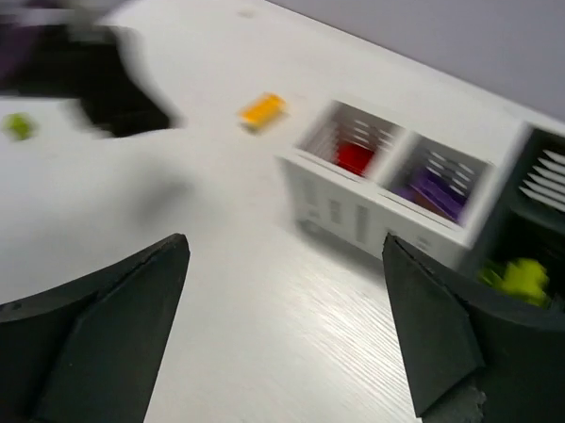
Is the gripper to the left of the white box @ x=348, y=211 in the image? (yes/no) Yes.
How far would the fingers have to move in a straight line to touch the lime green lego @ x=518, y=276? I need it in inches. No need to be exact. 10
